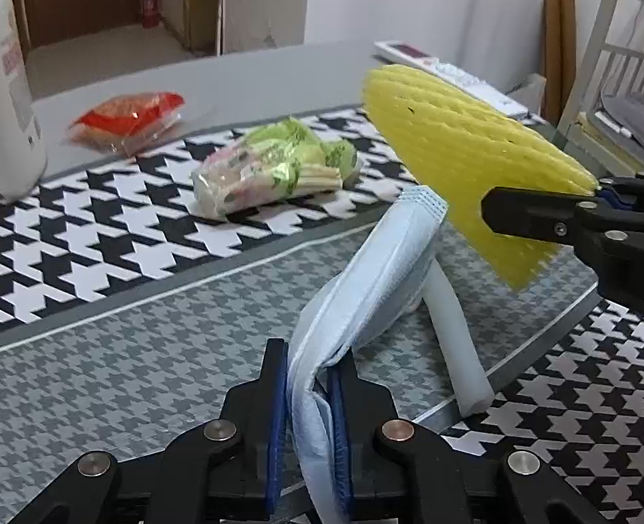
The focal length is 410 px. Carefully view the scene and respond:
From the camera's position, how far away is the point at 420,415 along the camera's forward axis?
0.513 ft

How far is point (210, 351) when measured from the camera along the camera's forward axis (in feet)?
0.55

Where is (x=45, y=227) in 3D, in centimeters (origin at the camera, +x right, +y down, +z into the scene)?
(-16.3, -1.9, 20.3)

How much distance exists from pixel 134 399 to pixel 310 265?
10.6 cm

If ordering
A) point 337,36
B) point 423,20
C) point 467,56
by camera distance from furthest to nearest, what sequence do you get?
point 467,56 → point 423,20 → point 337,36

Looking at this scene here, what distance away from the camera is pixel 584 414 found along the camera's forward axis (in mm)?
158

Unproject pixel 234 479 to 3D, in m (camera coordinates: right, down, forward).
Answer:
(-0.016, 0.042, 0.071)

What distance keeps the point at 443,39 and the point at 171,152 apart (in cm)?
159.1

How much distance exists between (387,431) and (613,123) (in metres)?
1.52

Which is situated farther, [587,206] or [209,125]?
[209,125]

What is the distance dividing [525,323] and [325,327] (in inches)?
5.34

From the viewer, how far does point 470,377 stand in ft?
0.52

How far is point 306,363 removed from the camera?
102mm

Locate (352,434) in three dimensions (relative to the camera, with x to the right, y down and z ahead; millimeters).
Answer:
(7, 36, 82)

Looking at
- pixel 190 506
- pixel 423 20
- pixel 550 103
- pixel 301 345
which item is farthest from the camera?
pixel 550 103

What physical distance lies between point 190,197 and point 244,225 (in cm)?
4.2

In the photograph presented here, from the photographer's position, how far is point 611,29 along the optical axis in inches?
58.29

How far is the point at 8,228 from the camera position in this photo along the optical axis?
0.20 metres

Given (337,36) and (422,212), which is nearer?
(422,212)

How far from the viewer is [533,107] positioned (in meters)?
1.78

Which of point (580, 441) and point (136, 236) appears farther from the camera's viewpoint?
point (136, 236)

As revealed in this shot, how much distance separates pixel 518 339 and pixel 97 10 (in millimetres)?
3832

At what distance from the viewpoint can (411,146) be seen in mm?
178
